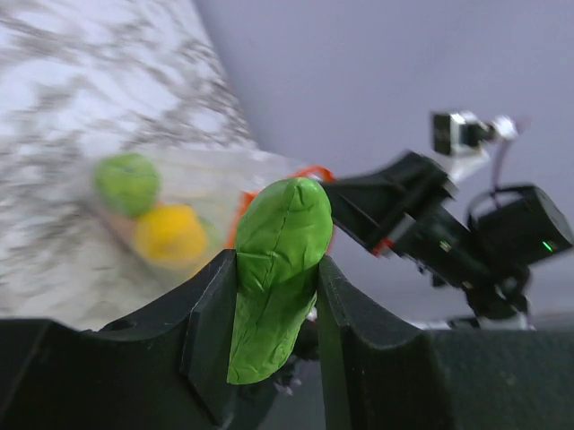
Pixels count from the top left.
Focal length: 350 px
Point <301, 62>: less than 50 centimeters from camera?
no
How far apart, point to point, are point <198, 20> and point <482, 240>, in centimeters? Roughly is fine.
69
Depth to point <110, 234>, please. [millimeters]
427
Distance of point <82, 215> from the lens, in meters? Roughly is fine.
0.40
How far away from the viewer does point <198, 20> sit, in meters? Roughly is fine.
0.72
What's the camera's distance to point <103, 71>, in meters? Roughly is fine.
0.48
